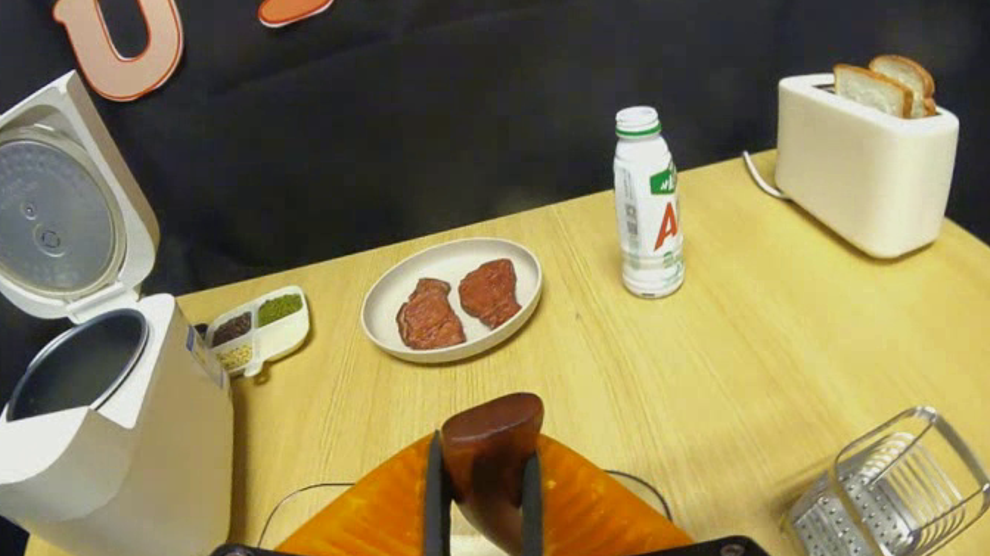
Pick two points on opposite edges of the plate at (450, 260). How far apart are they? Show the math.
True size ≈ 20.6 cm
Edge pixels: (365, 330), (540, 272)
Size in pixels = √((540 - 365)² + (330 - 272)²) = 184 px
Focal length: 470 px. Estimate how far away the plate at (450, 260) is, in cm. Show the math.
Depth = focal length · true size / size in pixels = 470 · 20.6 / 184 = 52.6 cm
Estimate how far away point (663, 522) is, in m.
0.08
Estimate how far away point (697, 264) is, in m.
0.46
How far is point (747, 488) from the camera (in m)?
0.22
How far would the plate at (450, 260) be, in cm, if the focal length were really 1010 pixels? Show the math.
Depth = focal length · true size / size in pixels = 1010 · 20.6 / 184 = 113.1 cm
